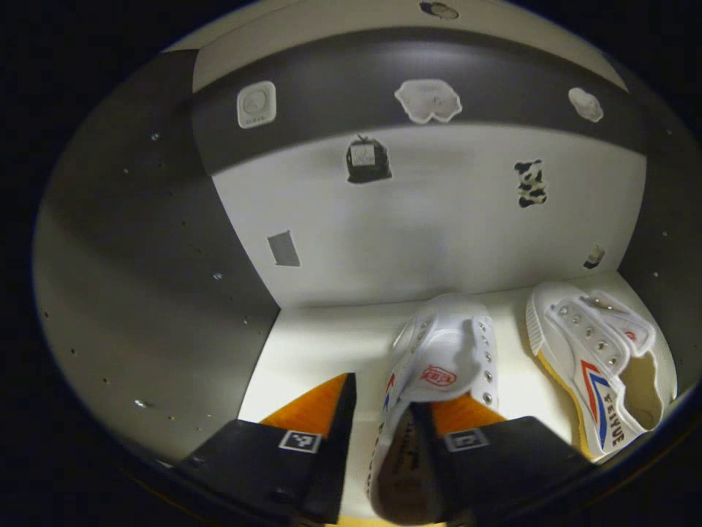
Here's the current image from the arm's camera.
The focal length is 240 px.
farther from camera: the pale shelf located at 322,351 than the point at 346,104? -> yes
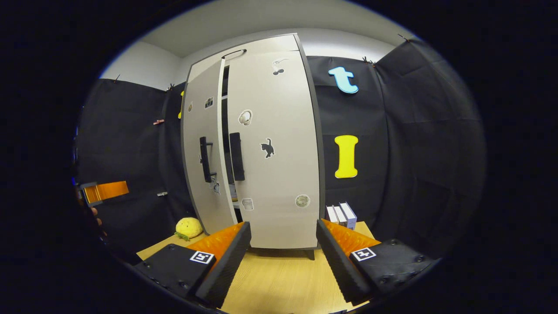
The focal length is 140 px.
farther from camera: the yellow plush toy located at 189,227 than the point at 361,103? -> no
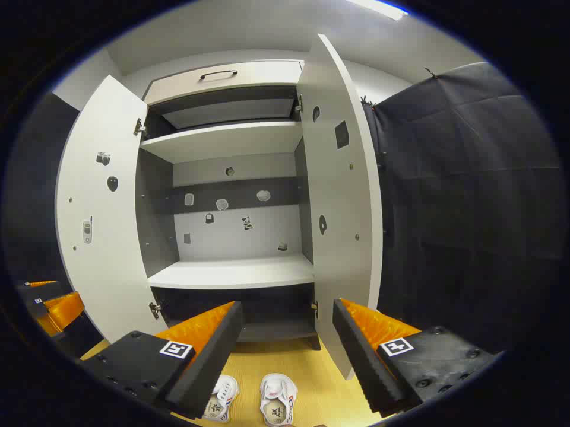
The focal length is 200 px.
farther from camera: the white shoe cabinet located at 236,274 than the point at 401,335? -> yes
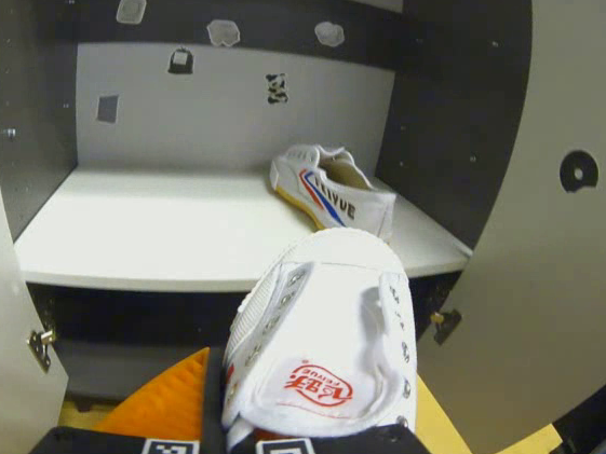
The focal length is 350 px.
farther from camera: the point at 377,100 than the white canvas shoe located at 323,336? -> yes
